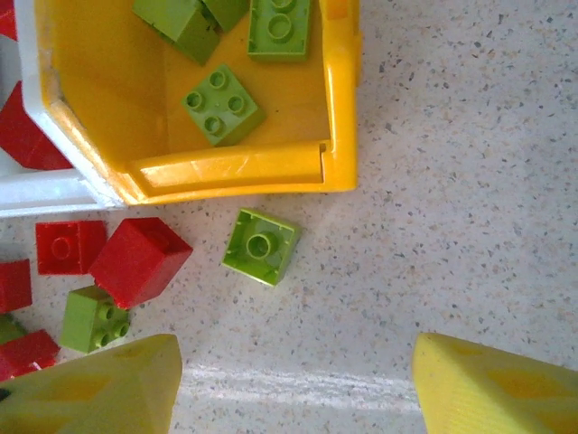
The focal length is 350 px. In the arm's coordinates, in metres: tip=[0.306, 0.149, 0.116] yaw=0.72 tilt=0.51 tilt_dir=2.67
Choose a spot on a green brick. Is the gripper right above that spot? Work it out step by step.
Green brick: at (260, 247)
Spot straight below the gripper: (333, 285)
Gap right in the picture ≈ -0.037 m
Gap up in the picture ≈ 0.022 m
Picture right, in the arm's axes = (cos(yaw), sin(yaw)) = (cos(0.72), sin(0.72)) = (0.752, 0.659)
Picture up, in the arm's axes = (-sin(yaw), cos(yaw)) = (-0.659, 0.752)
Move = gap right × picture right + gap up × picture up = -0.037 × (0.752, 0.659) + 0.022 × (-0.659, 0.752) = (-0.042, -0.008) m
Goal = tip + move = (0.306, 0.149) + (-0.042, -0.008) = (0.264, 0.141) m
Length of the move = √((-0.042)² + (-0.008)²) = 0.043 m
Lined up (within 0.02 m)? 0.043 ≥ 0.02, so no
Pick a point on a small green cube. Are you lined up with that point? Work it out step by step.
Small green cube: at (93, 318)
Spot straight below the gripper: (333, 285)
Gap right in the picture ≈ -0.129 m
Gap up in the picture ≈ -0.018 m
Picture right, in the arm's axes = (cos(yaw), sin(yaw)) = (cos(0.72), sin(0.72)) = (0.752, 0.659)
Picture up, in the arm's axes = (-sin(yaw), cos(yaw)) = (-0.659, 0.752)
Move = gap right × picture right + gap up × picture up = -0.129 × (0.752, 0.659) + (-0.018) × (-0.659, 0.752) = (-0.085, -0.099) m
Goal = tip + move = (0.306, 0.149) + (-0.085, -0.099) = (0.221, 0.050) m
Length of the move = √((-0.085)² + (-0.099)²) = 0.130 m
Lined up (within 0.02 m)? 0.130 ≥ 0.02, so no
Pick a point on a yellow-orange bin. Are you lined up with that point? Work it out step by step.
Yellow-orange bin: at (343, 90)
Spot straight below the gripper: (333, 285)
Gap right in the picture ≈ 0.012 m
Gap up in the picture ≈ 0.080 m
Picture right, in the arm's axes = (cos(yaw), sin(yaw)) = (cos(0.72), sin(0.72)) = (0.752, 0.659)
Picture up, in the arm's axes = (-sin(yaw), cos(yaw)) = (-0.659, 0.752)
Move = gap right × picture right + gap up × picture up = 0.012 × (0.752, 0.659) + 0.080 × (-0.659, 0.752) = (-0.044, 0.068) m
Goal = tip + move = (0.306, 0.149) + (-0.044, 0.068) = (0.262, 0.217) m
Length of the move = √((-0.044)² + 0.068²) = 0.081 m
Lined up (within 0.02 m)? 0.081 ≥ 0.02, so no
